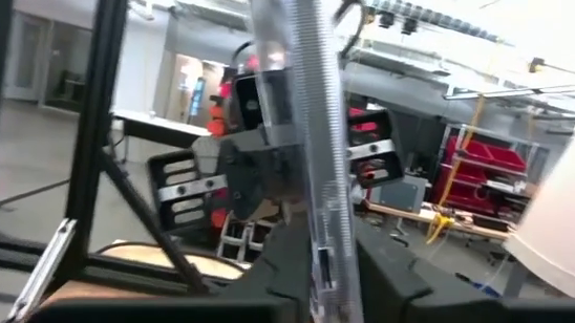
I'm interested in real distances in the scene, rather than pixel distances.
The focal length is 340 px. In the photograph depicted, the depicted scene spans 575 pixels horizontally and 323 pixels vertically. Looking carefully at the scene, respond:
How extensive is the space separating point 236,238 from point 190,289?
1679 millimetres

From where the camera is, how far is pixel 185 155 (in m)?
0.25

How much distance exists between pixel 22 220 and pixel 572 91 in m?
5.81

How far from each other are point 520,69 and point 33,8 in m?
6.32

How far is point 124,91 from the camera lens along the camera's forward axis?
191.53 inches

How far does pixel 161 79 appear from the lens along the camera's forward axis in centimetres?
483.3

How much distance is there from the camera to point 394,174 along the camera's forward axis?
0.833 feet

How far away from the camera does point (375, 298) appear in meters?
0.08

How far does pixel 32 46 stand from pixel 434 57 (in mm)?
5331

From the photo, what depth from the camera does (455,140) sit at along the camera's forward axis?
455.6cm

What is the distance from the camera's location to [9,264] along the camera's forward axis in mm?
565

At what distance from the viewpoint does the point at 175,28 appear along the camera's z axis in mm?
4797

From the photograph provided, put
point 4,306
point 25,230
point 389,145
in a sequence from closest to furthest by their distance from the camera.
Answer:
point 389,145 → point 4,306 → point 25,230

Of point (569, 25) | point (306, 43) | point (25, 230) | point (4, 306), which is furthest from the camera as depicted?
point (569, 25)

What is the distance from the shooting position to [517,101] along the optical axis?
14.245 feet

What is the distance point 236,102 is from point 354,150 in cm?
9.9

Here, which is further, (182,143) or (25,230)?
(182,143)

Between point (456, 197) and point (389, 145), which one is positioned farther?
point (456, 197)

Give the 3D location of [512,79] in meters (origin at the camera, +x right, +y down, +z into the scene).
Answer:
(2.890, -1.057, 4.303)

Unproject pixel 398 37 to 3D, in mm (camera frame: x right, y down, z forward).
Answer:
(1461, -1637, 4487)

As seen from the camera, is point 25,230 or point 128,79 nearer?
point 25,230

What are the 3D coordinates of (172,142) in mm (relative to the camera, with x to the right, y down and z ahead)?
(-1449, -242, 4335)

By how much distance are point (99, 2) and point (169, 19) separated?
482.8cm
